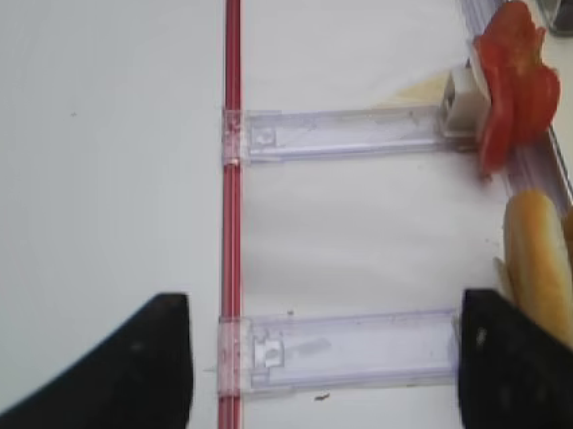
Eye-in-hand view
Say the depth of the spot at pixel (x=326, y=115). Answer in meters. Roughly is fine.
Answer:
about 0.41 m
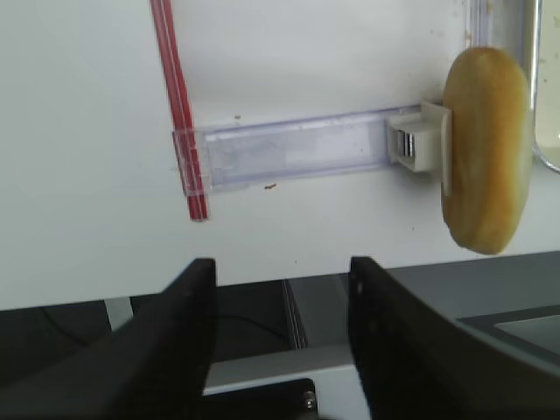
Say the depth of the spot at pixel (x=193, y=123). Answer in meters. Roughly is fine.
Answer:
about 0.24 m
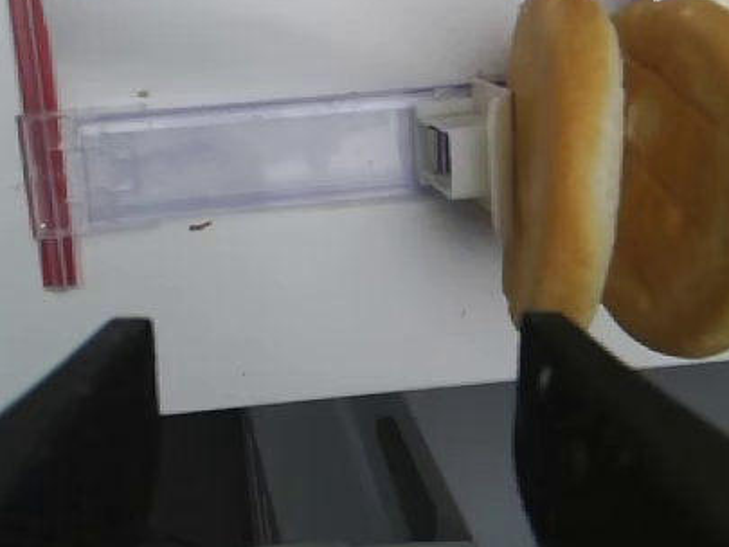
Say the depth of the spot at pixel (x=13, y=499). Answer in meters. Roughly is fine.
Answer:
about 0.08 m
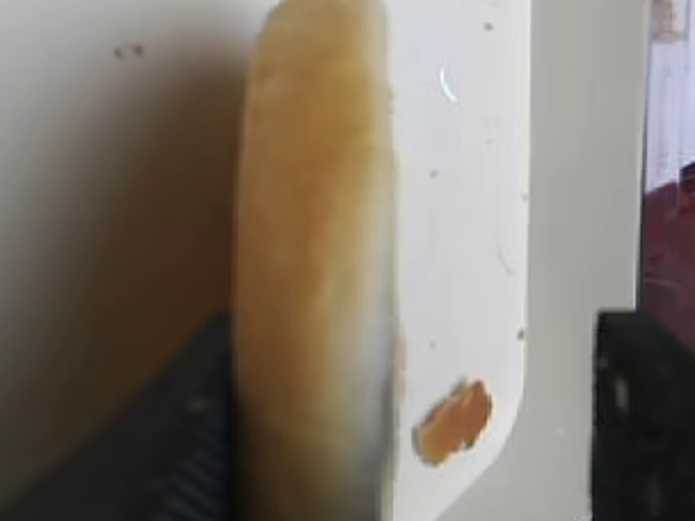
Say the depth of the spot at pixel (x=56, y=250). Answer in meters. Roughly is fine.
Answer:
about 0.14 m
